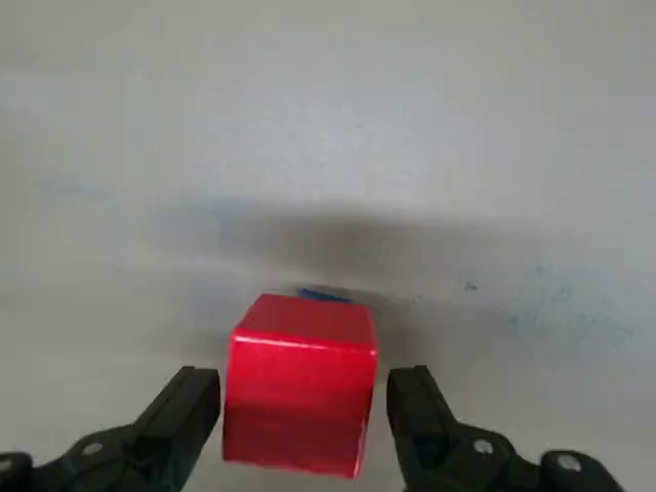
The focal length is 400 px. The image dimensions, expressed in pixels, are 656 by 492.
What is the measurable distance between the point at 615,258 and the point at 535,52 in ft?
0.400

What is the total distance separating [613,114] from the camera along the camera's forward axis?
211 mm

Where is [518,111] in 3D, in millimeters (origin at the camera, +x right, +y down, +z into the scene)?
(101, -75, 212)

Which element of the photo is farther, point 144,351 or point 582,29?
point 144,351

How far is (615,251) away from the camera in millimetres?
221

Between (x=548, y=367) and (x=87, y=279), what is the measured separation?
0.915ft

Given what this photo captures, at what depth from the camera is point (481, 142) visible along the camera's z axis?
215 millimetres

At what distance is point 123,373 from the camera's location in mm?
243

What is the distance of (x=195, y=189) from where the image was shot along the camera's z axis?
0.225 meters

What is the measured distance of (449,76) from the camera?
0.693ft

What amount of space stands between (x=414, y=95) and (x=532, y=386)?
0.182 metres

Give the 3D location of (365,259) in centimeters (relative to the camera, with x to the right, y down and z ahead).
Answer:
(2.0, 0.5, 22.7)

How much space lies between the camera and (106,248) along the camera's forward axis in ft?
0.762

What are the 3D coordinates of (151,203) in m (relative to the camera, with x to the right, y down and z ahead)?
(-0.104, -0.027, 0.227)

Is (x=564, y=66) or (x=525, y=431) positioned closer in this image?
(x=564, y=66)

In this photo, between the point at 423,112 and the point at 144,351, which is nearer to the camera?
the point at 423,112

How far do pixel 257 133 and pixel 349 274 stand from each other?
0.308 ft

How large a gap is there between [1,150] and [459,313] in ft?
0.920

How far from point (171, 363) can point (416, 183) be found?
0.592ft

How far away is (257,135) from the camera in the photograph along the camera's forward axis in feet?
0.720

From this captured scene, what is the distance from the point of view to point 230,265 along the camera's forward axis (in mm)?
231
